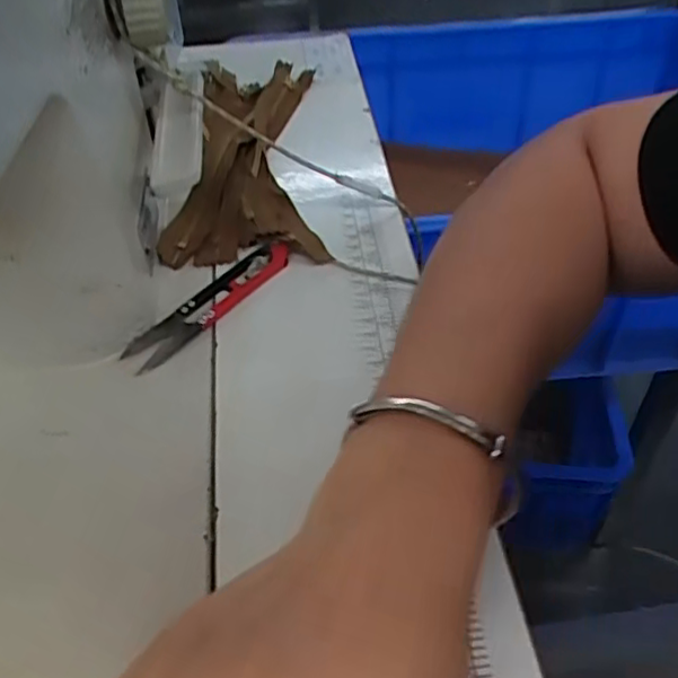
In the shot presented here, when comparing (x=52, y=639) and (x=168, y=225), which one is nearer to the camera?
(x=52, y=639)

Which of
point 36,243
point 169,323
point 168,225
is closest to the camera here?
point 36,243

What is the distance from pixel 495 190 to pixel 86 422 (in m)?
0.21

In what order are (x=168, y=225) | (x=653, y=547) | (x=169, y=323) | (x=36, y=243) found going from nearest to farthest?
1. (x=36, y=243)
2. (x=169, y=323)
3. (x=168, y=225)
4. (x=653, y=547)

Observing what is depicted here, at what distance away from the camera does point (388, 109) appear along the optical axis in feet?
2.62

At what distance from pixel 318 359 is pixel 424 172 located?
41.1 centimetres

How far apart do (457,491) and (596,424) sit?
0.74m

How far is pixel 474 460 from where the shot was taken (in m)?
0.23

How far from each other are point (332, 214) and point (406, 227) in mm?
43

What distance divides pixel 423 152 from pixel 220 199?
0.46m

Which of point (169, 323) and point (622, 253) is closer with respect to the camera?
point (622, 253)

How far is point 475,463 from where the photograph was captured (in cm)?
22.5

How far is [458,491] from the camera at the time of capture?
0.722 ft

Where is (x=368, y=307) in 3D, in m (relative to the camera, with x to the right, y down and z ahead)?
(0.015, -0.016, 0.367)

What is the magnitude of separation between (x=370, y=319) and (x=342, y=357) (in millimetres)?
28

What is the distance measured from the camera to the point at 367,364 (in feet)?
1.12

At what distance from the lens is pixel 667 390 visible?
874mm

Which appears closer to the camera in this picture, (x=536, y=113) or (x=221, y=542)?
(x=221, y=542)

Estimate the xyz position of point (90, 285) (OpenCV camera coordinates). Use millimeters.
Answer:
(-111, -24, 322)

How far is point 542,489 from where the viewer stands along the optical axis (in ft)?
2.60

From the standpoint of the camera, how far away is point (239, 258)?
39.2 cm

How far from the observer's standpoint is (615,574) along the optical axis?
3.342 ft

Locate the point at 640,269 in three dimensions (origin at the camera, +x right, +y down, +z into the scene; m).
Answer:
(0.133, -0.031, 0.316)
